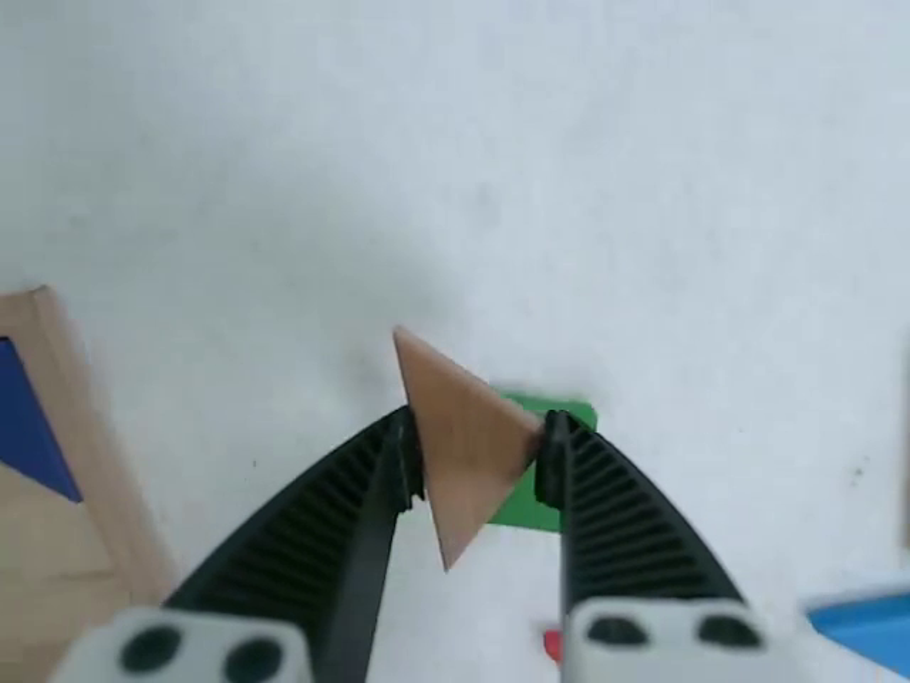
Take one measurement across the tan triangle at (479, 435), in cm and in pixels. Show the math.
Physical size ~ 2.3 cm
Endpoints: (422, 448), (540, 423)
Apparent size = sqrt((540 - 422)**2 + (448 - 423)**2) = 121 px
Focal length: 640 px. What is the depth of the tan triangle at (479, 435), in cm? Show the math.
Distance = focal length * physical size / apparent size = 640 * 2.3 / 121 = 12.2 cm
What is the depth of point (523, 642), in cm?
19.2
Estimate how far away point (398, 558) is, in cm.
18.3
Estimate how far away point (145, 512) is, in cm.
17.8
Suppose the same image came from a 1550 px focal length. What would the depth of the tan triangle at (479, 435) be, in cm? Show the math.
Distance = focal length * physical size / apparent size = 1550 * 2.3 / 121 = 29.5 cm
